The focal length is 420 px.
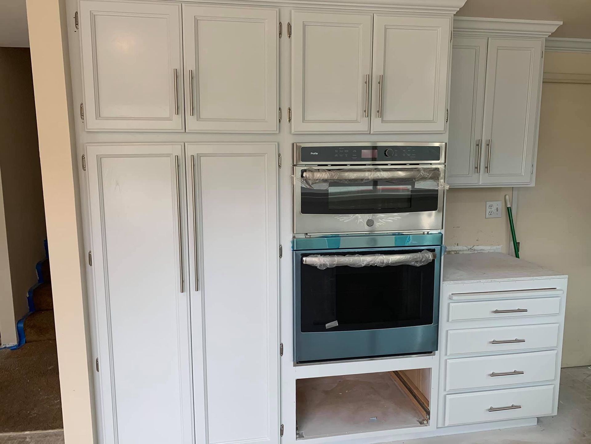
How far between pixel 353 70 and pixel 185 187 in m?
0.97

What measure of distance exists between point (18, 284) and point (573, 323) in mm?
4389

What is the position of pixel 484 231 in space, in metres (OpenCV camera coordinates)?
(1.31, 0.07, 2.92)

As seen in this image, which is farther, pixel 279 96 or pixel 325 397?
pixel 325 397

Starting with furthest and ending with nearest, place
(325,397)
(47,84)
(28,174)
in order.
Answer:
1. (28,174)
2. (325,397)
3. (47,84)

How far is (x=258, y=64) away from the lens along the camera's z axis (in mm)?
1941

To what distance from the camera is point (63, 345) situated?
6.44 ft

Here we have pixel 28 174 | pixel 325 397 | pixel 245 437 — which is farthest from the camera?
pixel 28 174

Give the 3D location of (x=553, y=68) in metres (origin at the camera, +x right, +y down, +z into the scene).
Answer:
(1.74, -1.03, 2.85)

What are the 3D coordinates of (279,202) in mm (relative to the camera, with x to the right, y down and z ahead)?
(-80, -96, 2039)

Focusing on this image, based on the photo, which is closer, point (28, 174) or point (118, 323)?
point (118, 323)

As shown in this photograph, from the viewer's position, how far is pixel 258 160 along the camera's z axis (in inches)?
78.7

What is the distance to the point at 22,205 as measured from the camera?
11.9ft

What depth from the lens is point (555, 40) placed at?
9.18 feet

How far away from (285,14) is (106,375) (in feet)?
6.20

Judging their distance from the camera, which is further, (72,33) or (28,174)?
(28,174)

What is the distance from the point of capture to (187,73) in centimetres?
188

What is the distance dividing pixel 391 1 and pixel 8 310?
3520mm

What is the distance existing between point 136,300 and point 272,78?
1221 millimetres

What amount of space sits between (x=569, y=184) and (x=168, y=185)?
2.75 m

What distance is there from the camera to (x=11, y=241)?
3412 millimetres

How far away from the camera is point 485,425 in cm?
242

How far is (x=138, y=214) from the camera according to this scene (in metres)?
1.94
